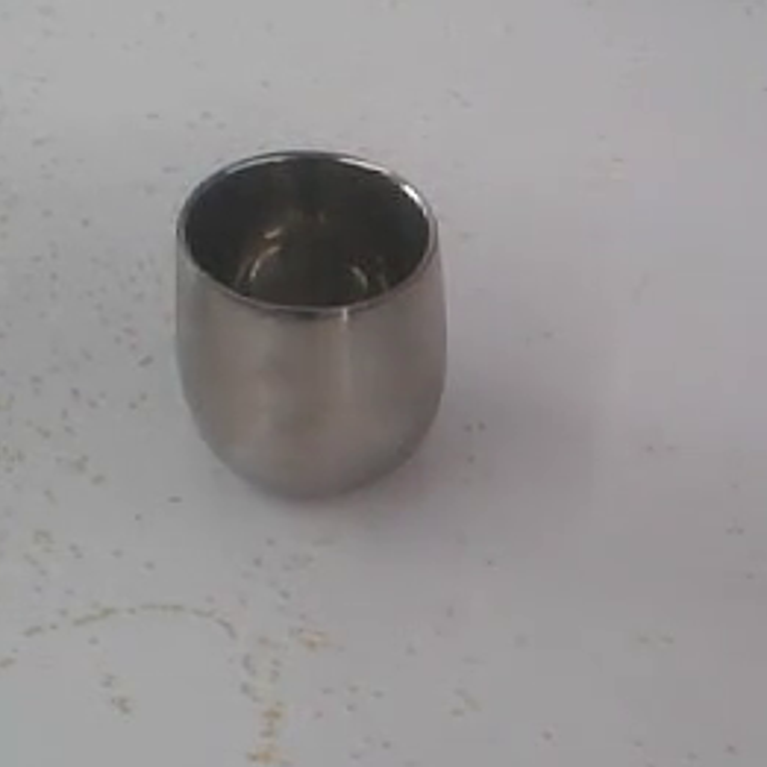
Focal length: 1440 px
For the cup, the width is 7.0 cm.
